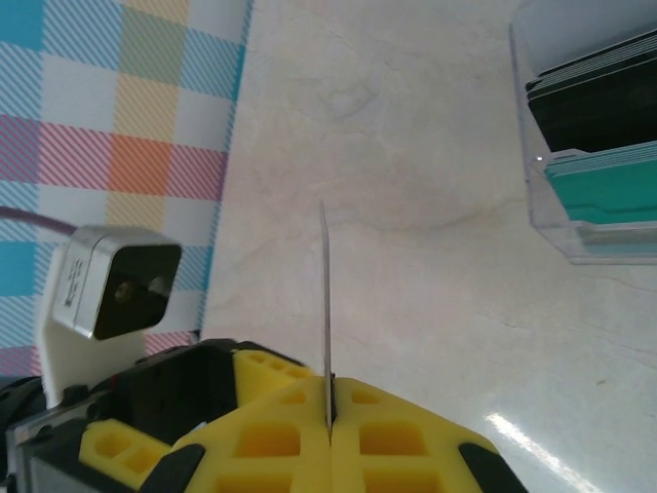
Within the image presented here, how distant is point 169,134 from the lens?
637mm

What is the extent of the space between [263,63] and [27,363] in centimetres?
59.0

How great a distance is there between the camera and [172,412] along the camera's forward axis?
7.54 inches

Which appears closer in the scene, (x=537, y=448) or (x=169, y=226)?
(x=537, y=448)

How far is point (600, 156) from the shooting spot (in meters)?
0.173

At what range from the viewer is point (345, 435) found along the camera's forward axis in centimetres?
6.4

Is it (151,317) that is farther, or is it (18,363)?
(18,363)

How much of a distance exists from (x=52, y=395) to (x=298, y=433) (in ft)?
0.464

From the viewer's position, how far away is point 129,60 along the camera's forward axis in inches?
22.66

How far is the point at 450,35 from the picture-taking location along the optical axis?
0.978 feet

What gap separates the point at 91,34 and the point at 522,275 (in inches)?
23.98

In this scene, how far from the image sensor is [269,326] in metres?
0.518

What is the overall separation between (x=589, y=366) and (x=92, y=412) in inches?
9.66

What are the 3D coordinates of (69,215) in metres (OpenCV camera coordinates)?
(-0.382, -0.049, 0.600)

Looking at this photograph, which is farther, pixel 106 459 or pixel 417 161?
pixel 417 161

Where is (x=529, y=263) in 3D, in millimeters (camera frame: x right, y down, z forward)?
(126, 10, 246)

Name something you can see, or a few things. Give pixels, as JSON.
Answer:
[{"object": "clear small box", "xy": [590, 154]}]

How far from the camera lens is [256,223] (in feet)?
1.826
